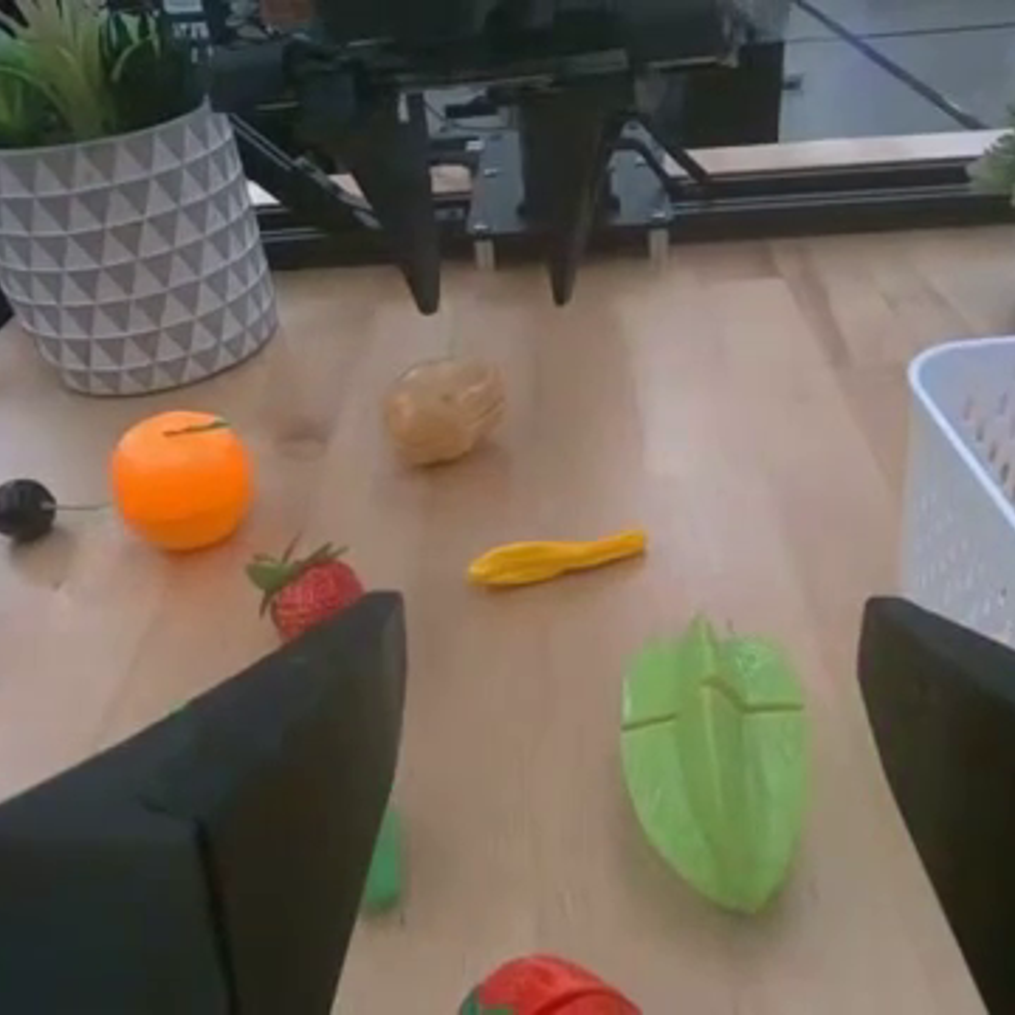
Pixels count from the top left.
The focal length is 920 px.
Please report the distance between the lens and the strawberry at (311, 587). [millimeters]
Maybe 303 mm.
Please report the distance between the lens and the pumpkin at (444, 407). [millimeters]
Maybe 384 mm.
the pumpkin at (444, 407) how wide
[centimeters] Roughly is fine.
About 5 cm.
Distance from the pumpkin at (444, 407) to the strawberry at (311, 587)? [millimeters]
Just about 111 mm.
